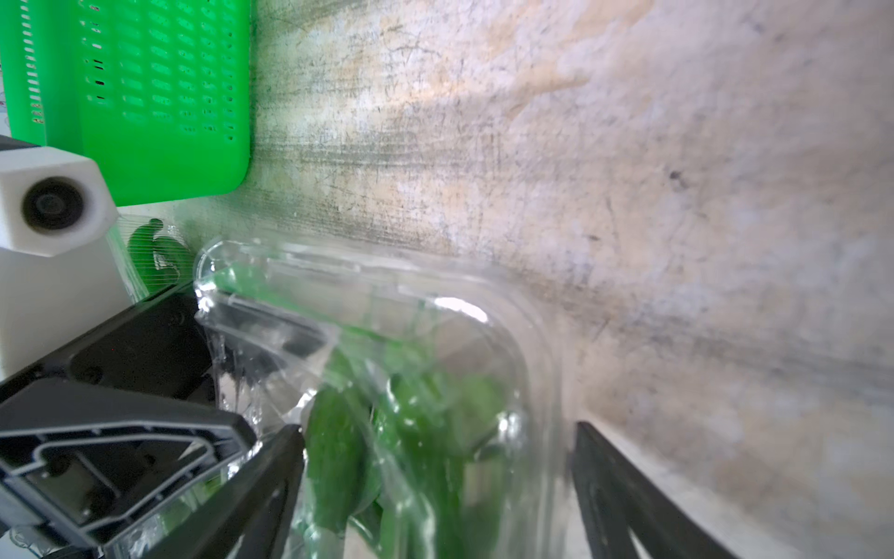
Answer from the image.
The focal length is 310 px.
Along the camera's viewing axis, the green basket at x=125, y=76 is 0.154 m out.
The horizontal and vertical correction to target the green basket at x=125, y=76 is 0.155 m left and 0.098 m up.
